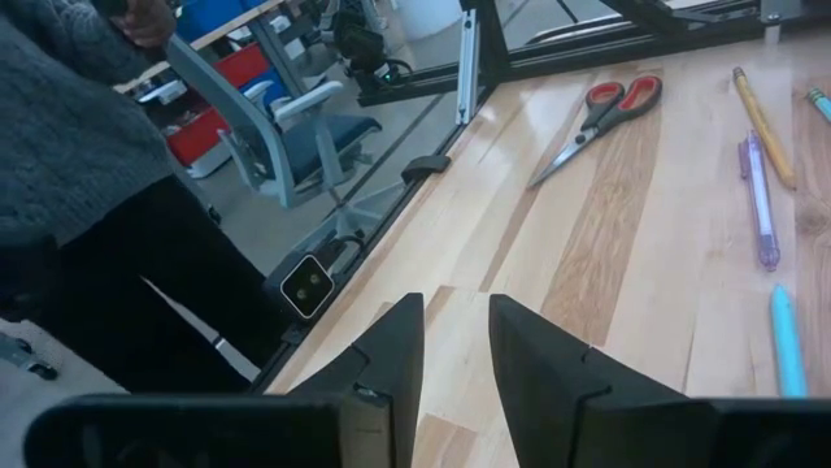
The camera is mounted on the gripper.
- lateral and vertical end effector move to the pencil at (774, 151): 10.1 inches right; 0.2 inches up.
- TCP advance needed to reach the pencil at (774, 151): 8.5 inches.
